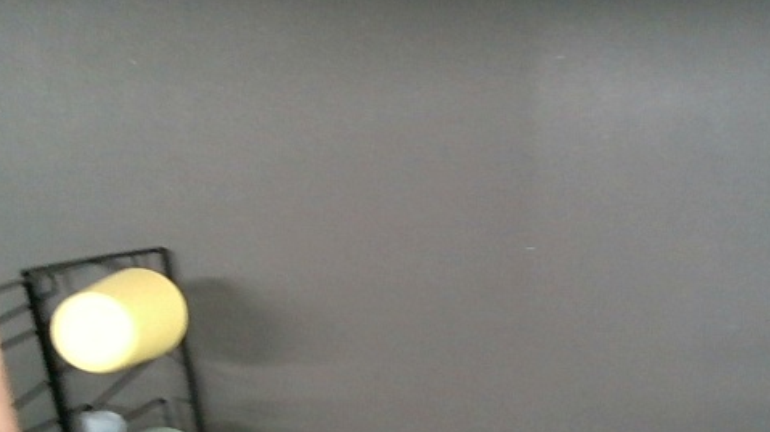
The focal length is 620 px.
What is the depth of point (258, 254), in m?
0.576
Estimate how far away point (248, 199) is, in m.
0.566
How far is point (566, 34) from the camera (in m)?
0.546
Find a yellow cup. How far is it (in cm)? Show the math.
Pixel: (126, 321)
Edge pixels: (98, 281), (139, 362)
Apparent size = √((139 - 98)² + (362 - 281)²) = 91 px
Real size ≈ 6.9 cm
Distance from the camera = focal length · real size / apparent size = 620 · 6.9 / 91 = 47.0 cm
